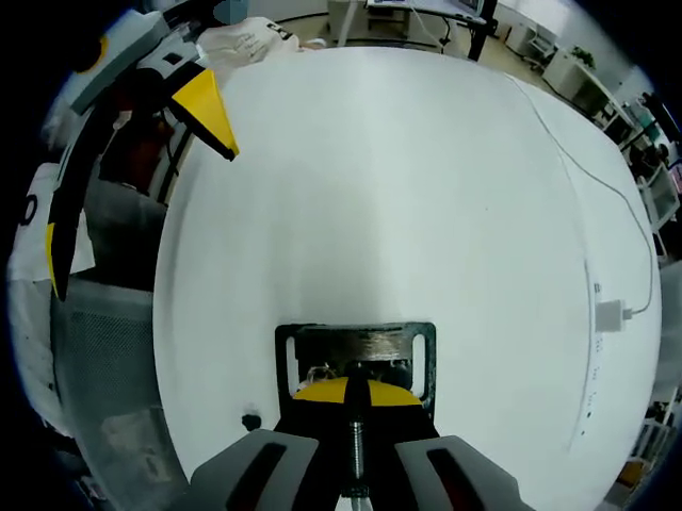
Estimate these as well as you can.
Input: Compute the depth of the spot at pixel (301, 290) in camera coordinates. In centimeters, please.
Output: ~19.3 centimetres
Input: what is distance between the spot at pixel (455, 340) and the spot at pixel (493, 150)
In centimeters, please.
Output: ~23.5 centimetres
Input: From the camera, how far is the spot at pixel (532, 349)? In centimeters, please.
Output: ~17.1 centimetres
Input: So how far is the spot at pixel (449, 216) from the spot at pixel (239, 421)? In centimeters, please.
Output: ~29.2 centimetres
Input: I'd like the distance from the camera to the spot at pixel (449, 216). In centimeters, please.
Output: ~20.0 centimetres
